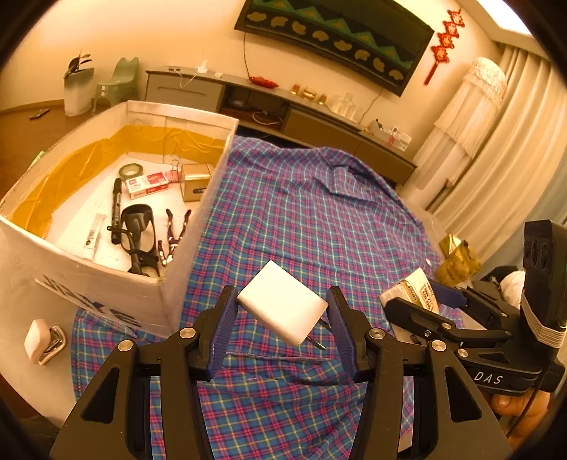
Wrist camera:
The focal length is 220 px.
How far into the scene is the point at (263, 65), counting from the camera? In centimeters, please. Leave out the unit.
132.5
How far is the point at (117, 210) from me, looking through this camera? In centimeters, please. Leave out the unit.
24.5
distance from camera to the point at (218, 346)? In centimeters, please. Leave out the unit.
7.7
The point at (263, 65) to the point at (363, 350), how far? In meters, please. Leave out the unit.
1.858
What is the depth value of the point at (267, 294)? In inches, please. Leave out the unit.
4.3
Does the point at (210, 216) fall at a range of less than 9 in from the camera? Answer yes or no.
No
